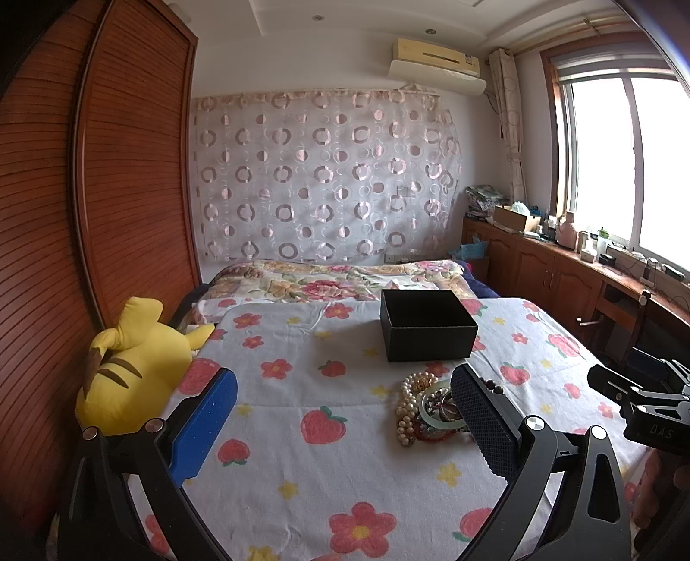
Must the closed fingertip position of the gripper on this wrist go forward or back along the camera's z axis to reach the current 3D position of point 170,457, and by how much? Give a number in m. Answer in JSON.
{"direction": "back", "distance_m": 0.076}

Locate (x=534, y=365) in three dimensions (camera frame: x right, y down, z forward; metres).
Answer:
(0.295, 0.111, 0.326)

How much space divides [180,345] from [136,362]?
14.1cm

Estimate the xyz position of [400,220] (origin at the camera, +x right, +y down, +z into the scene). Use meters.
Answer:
(0.477, -0.625, 2.169)

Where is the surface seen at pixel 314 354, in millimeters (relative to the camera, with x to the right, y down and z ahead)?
(-44, 89, 377)

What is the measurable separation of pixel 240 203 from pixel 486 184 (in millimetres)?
2217

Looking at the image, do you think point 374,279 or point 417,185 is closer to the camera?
point 374,279

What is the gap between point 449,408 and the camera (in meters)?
0.251

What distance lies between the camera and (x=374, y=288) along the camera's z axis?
1253 mm

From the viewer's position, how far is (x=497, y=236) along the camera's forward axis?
5.796 feet

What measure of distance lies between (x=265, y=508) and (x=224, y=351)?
0.258m

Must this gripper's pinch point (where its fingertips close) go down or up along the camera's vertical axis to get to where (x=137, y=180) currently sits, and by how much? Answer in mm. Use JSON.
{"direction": "up", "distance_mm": 440}

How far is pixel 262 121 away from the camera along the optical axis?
67.66 inches

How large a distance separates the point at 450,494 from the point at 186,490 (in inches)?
9.63

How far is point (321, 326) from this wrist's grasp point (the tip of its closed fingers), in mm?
324

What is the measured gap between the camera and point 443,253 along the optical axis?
7.539 feet

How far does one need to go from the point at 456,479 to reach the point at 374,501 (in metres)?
0.080

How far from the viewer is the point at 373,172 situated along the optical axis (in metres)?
1.990

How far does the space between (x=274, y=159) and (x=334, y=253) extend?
37.02 inches

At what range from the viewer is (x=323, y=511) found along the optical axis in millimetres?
168

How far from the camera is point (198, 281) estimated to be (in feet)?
4.120

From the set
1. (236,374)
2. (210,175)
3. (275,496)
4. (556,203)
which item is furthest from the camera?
(210,175)

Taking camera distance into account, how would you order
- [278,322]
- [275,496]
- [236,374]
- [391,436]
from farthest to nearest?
1. [278,322]
2. [236,374]
3. [391,436]
4. [275,496]

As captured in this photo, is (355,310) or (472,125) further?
(472,125)

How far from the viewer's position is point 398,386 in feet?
1.031

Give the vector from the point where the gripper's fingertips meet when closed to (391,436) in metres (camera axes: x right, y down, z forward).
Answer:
(0.049, 0.114, 0.115)
